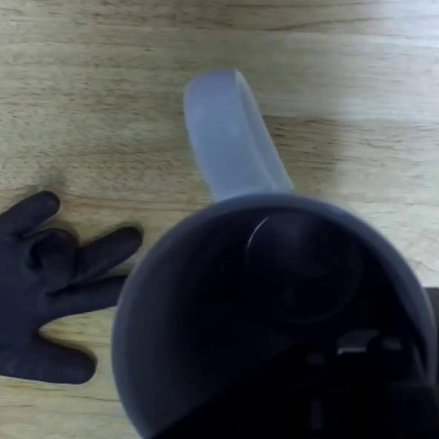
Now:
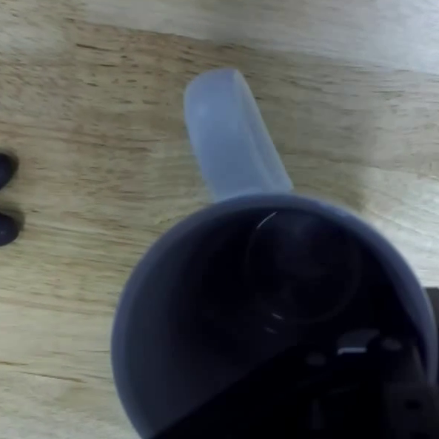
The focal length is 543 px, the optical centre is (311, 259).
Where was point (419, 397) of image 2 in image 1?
on the gripper
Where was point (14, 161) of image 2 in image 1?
[141, 231]
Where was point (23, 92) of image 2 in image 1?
[145, 174]
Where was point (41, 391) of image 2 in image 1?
hidden
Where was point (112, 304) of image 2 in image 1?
hidden
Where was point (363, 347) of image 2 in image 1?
on the gripper
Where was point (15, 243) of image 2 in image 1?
hidden
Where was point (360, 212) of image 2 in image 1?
[433, 245]
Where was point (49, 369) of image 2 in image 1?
hidden
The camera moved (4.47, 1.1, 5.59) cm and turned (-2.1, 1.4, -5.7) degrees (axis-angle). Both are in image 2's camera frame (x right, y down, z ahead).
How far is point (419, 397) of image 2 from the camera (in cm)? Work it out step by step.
Match in image 1: it moves with the camera, so can't triangulate
Estimated depth ≈ 10.0 cm
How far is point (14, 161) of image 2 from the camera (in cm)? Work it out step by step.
Match in image 1: (141, 231)
Lens distortion: small
Corrected for the turn = (141, 231) rotated by (2.1, -1.4, 5.7) degrees = (130, 193)
Shift in x = 130 - 14 = 116 px
Pixels from centre = 130 - 311 = -181 px
Depth = (focal length · move right - pixels from centre · move ahead) / shift = (543 · 4.47 - (-181) · 5.59) / 116 = (2427.21 - (-1011.79)) / 116 = 3439 / 116 = 29.6 cm
